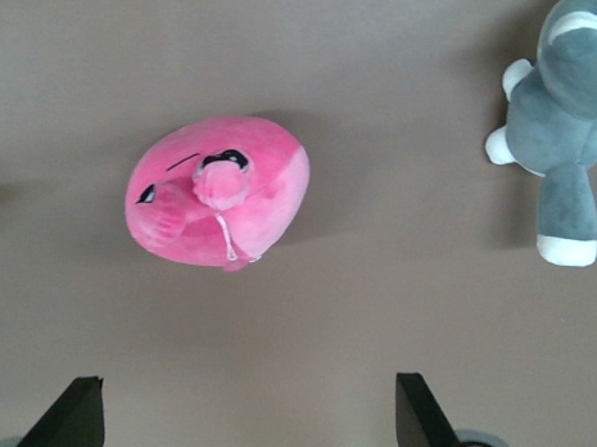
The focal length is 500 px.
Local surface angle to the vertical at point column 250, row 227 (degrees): 53
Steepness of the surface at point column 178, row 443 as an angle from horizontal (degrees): 0
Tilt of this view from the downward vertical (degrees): 19
